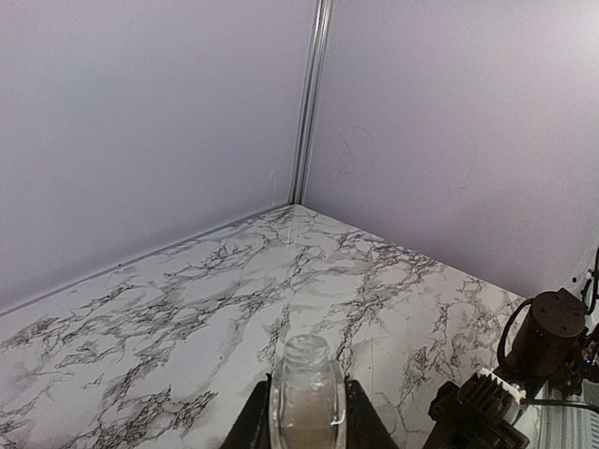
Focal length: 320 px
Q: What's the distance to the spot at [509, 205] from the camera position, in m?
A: 0.611 m
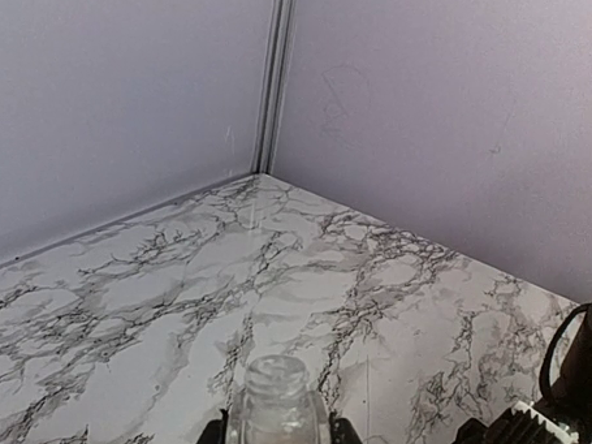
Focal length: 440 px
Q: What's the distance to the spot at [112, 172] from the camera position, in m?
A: 0.622 m
